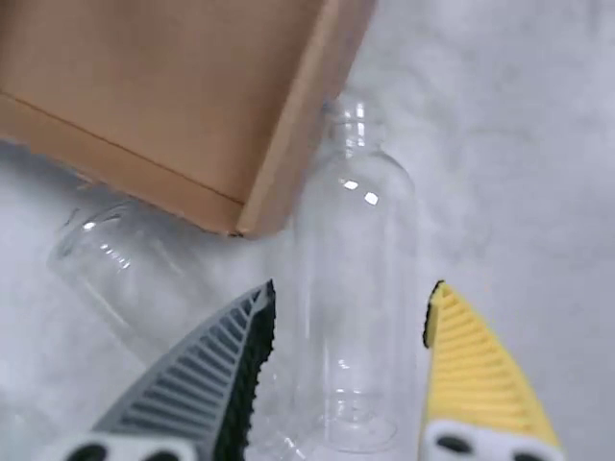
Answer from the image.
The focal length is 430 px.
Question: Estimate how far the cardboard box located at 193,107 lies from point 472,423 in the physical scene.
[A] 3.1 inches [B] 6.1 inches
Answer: B

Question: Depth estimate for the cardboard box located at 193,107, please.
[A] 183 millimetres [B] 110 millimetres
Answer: A

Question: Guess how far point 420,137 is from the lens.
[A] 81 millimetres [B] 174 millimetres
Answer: B

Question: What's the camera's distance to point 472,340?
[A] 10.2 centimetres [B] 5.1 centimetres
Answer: A

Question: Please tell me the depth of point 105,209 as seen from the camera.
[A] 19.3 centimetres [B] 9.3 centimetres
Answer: A

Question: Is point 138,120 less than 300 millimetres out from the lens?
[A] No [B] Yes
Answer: B

